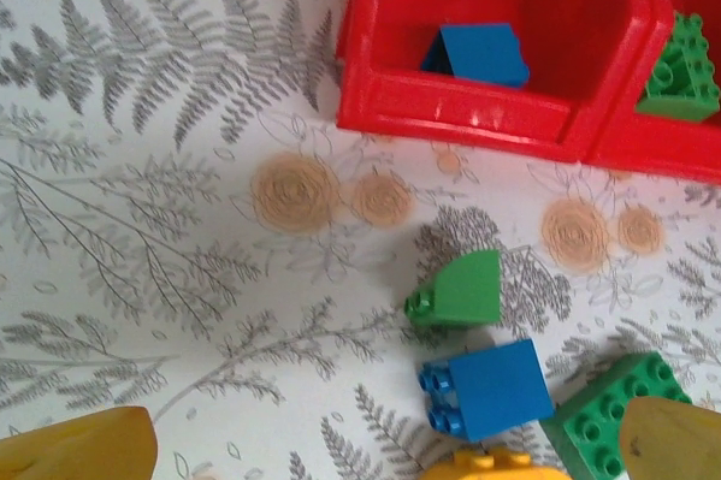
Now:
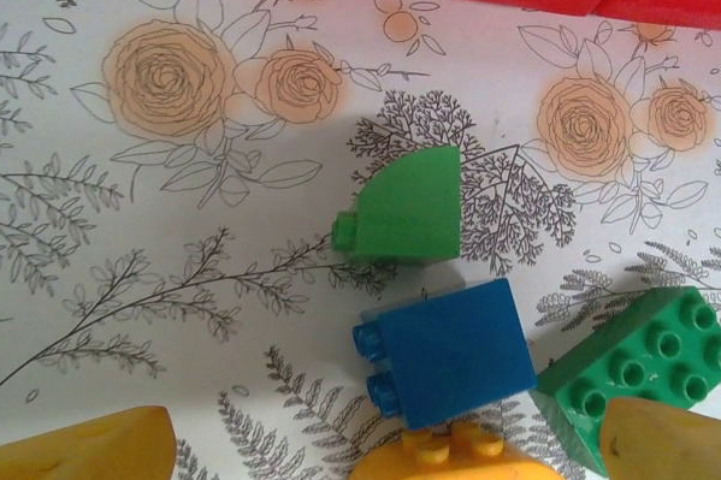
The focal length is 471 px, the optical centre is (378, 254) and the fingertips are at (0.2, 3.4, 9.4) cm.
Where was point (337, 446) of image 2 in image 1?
[405, 463]
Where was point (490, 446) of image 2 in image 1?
[521, 457]
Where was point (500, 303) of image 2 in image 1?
[527, 356]
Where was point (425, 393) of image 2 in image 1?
[479, 415]
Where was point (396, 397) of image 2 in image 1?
[460, 417]
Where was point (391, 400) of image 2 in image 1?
[456, 419]
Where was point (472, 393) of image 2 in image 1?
[511, 418]
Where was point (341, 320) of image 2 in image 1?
[408, 368]
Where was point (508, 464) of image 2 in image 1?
[536, 468]
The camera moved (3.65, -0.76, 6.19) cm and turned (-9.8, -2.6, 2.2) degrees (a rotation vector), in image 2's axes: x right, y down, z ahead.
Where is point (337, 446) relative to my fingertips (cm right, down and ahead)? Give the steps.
Same point in image 1: (405, 463)
Lens distortion: small
Without the rotation = (405, 463) rotated by (9.8, 2.6, -2.2) degrees = (430, 372)
Disparity in x = 430 - 337 = 93 px
Pixels from centre = 430 - 378 = 52 px
Depth = (focal length * move right - pixels from centre * move ahead) / disparity = (471 * 3.65 - 52 * 6.19) / 93 = (1719.15 - 321.88) / 93 = 1397.27 / 93 = 15.0 cm
Right of the camera = (x - centre x) * depth / focal length = (337 - 378) * 15.0 / 471 = -1.3 cm
Down from the camera = (y - centre y) * depth / focal length = (446 - 254) * 15.0 / 471 = 6.1 cm
From the fingertips = (right, down, depth) - fingertips = (-1.3, 6.1, 15.0) - (0.2, 3.4, 9.4) = (-1.5, 2.7, 5.6) cm
Would the fingertips close on that exact spot? no
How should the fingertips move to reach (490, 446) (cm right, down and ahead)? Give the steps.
Same point in image 1: (521, 457)
Lens distortion: small
Without the rotation = (521, 457) rotated by (9.8, 2.6, -2.2) degrees = (542, 364)
Disparity in y = 364 - 446 = -82 px
Pixels from centre = 364 - 254 = 110 px
Depth = (focal length * move down - pixels from centre * move ahead) / disparity = (471 * (-0.76) - 110 * 6.19) / (-82) = (-357.96 - 680.9) / (-82) = -1038.86 / (-82) = 12.7 cm
Right of the camera = (x - centre x) * depth / focal length = (490 - 378) * 12.7 / 471 = 3.0 cm
Down from the camera = (y - centre y) * depth / focal length = (446 - 254) * 12.7 / 471 = 5.2 cm
From the fingertips = (right, down, depth) - fingertips = (3.0, 5.2, 12.7) - (0.2, 3.4, 9.4) = (2.8, 1.8, 3.3) cm
Would the fingertips close on that exact spot? no
